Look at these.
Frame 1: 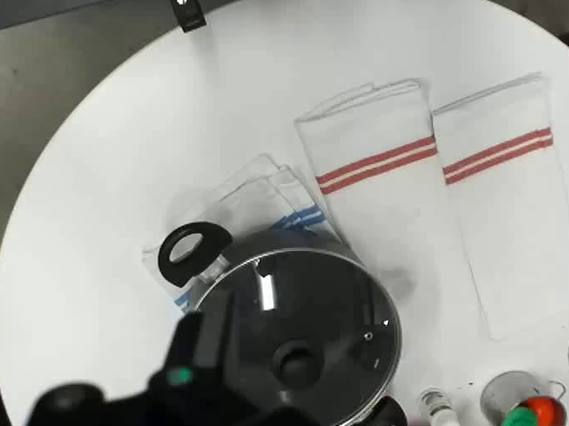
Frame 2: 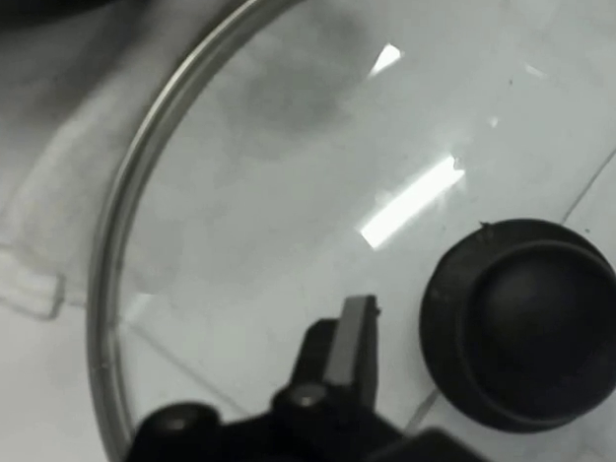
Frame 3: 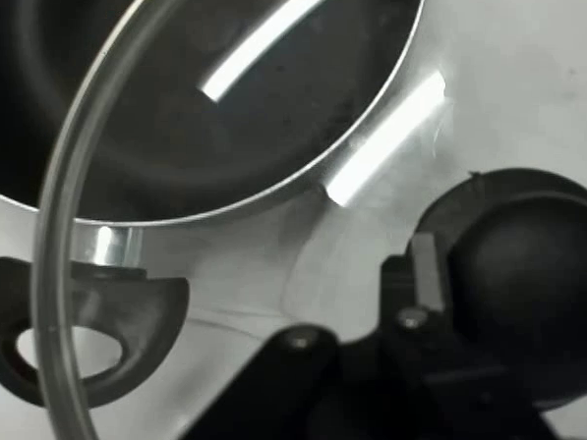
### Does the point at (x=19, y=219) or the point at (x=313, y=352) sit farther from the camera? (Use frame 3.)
Of the point at (x=19, y=219) and the point at (x=313, y=352), the one sitting further away is the point at (x=19, y=219).

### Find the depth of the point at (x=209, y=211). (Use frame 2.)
The camera sees the point at (x=209, y=211) at a depth of 24.2 cm.

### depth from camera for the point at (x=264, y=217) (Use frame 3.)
The point at (x=264, y=217) is at a depth of 40.8 cm.

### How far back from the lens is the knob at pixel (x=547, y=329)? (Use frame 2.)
The camera is separated from the knob at pixel (x=547, y=329) by 19.6 cm.

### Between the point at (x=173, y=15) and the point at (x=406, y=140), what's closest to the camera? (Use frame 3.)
The nearer to the camera, of the point at (x=173, y=15) and the point at (x=406, y=140), is the point at (x=173, y=15).

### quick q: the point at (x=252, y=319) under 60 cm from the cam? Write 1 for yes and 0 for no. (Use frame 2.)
1

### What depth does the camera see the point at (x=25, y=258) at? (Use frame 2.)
The point at (x=25, y=258) is at a depth of 24.3 cm.

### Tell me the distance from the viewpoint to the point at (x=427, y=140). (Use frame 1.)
The point at (x=427, y=140) appears at a camera distance of 74.5 cm.

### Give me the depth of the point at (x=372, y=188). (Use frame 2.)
Seen from the camera, the point at (x=372, y=188) lies at a depth of 23.8 cm.

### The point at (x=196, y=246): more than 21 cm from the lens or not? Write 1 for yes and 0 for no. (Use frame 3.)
1

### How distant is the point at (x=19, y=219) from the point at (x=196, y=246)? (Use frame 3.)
The direct distance between the point at (x=196, y=246) and the point at (x=19, y=219) works out to 10.0 cm.

